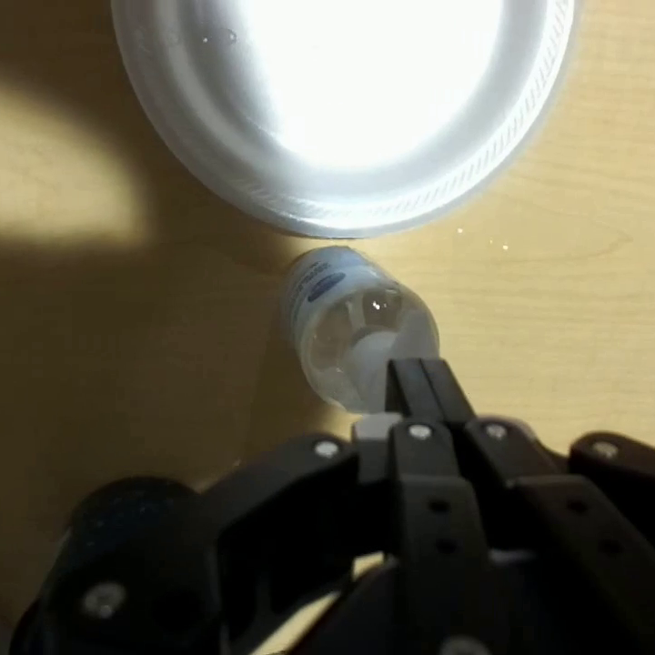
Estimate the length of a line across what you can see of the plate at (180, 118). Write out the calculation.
Actual size ≈ 19.6 cm
Edge pixels: (150, 119), (540, 119)
Size in pixels = 540 − 150 = 390 px
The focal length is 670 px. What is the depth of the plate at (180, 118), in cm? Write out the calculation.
Depth = focal length × actual size ÷ size in pixels = 670 × 19.6 ÷ 390 = 33.7 cm
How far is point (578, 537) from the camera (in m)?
0.09
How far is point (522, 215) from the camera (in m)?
0.37
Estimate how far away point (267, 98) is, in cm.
32.9
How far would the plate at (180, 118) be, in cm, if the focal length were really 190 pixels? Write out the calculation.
Depth = focal length × actual size ÷ size in pixels = 190 × 19.6 ÷ 390 = 9.5 cm
